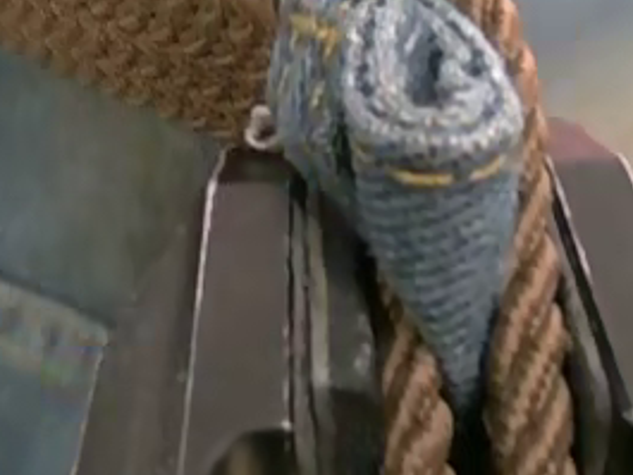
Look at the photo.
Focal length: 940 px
Estimate, in the real 3D scene, the distance from the surface at (x=53, y=282) to the surface at (x=161, y=187). Use metres.
=> 0.028 metres
Work out whether the surface at (x=161, y=187) or the surface at (x=285, y=163) is the more distant one.
=> the surface at (x=161, y=187)
Between the surface at (x=538, y=130) and the surface at (x=337, y=99), how far is it? Use metres.
=> 0.016 metres
The surface at (x=53, y=282) vs the surface at (x=240, y=156): is the first one farther from the camera?
=> yes
